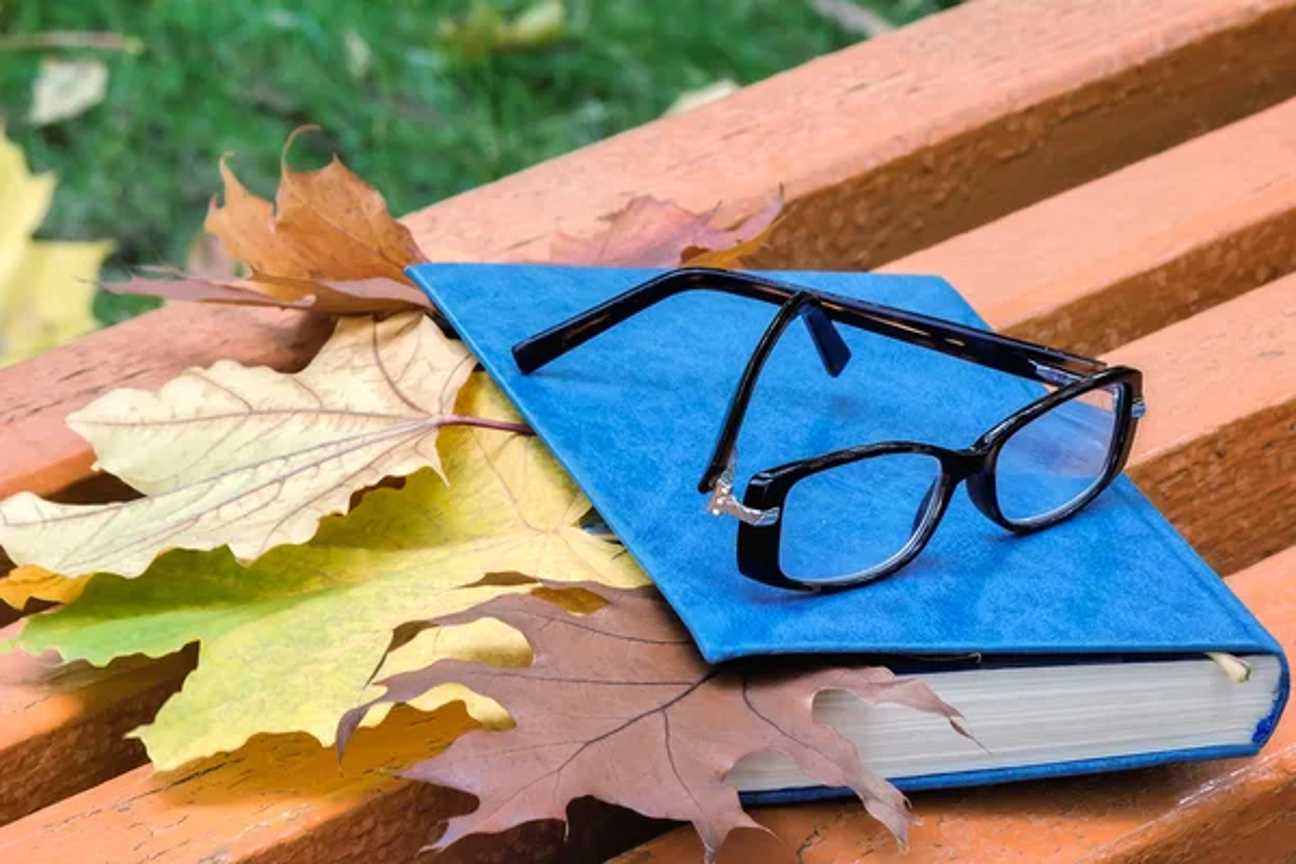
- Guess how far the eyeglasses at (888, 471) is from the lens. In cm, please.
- 65.9 cm, roughly.
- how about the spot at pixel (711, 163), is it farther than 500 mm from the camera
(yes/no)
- Yes
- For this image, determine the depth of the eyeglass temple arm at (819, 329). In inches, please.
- Somewhere near 27.2 in.
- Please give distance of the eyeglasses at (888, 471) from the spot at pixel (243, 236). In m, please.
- 0.201 m
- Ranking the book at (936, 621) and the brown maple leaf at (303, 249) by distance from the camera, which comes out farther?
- The brown maple leaf is the more distant one.
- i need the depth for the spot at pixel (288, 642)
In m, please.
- Looks like 0.633 m.
